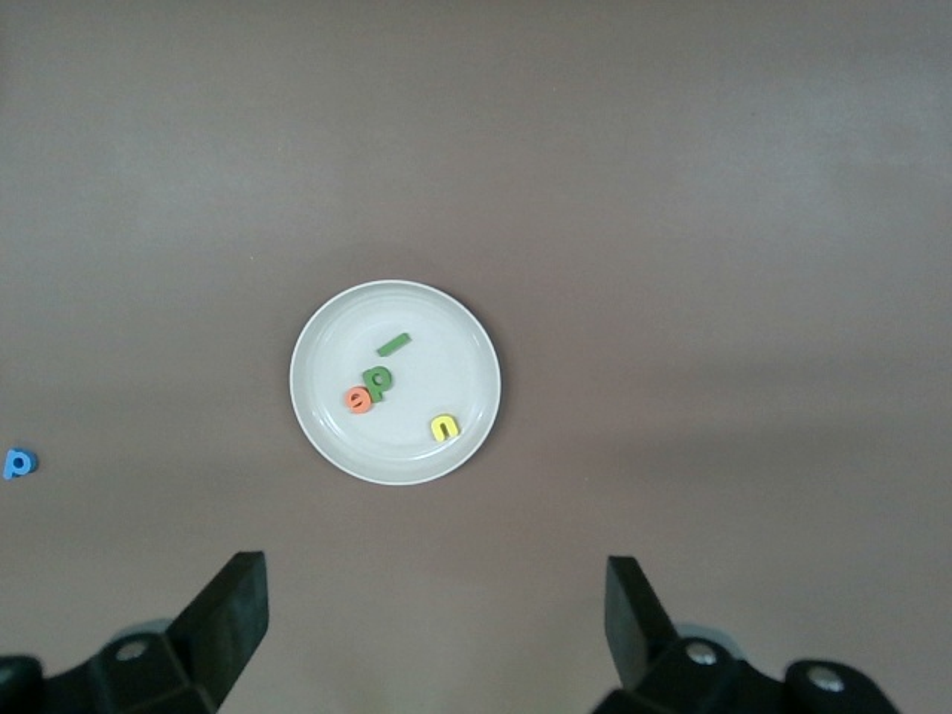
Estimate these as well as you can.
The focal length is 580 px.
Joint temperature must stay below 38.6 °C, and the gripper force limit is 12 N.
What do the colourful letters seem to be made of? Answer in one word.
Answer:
Plastic
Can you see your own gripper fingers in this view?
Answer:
Yes, two dark gripper fingers are visible along the bottom edge.
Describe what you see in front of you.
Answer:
A round white plate sits on a plain brownish-grey surface, holding a few small pieces in green, orange and yellow, most of them shaped like letters. A blue letter lies off the plate to the left. Your dark gripper fingers show at the bottom corners.
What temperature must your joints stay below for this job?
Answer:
My joints must stay below 38.6 °C.
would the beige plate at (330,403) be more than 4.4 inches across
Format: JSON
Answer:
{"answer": true}
